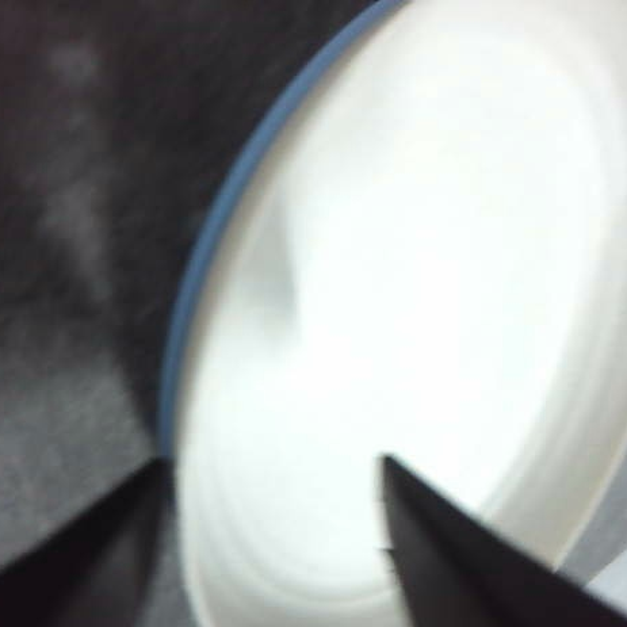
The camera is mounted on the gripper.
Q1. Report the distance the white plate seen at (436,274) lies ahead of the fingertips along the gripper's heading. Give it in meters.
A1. About 0.06 m along the axis.

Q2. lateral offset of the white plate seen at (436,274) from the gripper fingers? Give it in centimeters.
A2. 5 cm right, more or less.

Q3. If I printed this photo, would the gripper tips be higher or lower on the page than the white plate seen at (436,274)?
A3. In the photo, the gripper tips appear lower than the white plate seen at (436,274).

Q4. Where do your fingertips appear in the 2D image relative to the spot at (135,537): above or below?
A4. In the 2D image, the fingertips are above the spot at (135,537).

